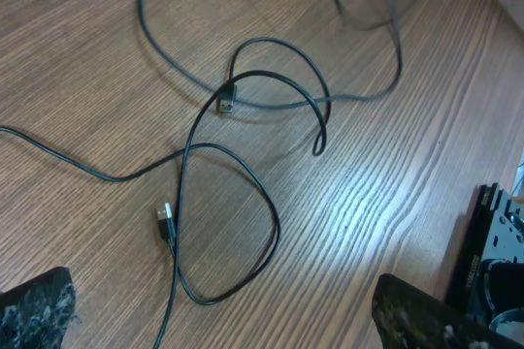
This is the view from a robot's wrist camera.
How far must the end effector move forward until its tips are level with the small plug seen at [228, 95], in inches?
~9.5 in
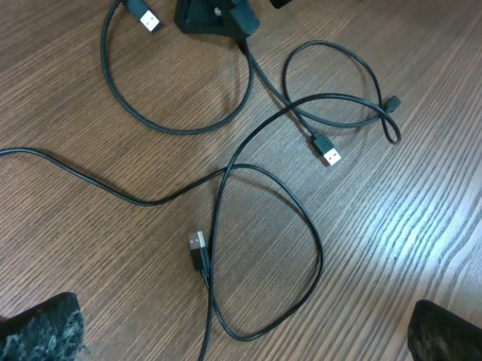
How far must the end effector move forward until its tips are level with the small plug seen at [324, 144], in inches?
~9.4 in
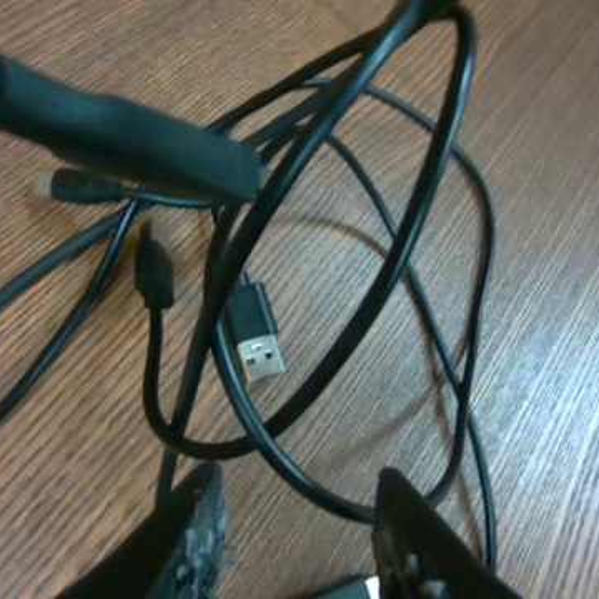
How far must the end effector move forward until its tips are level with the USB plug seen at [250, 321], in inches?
~3.1 in
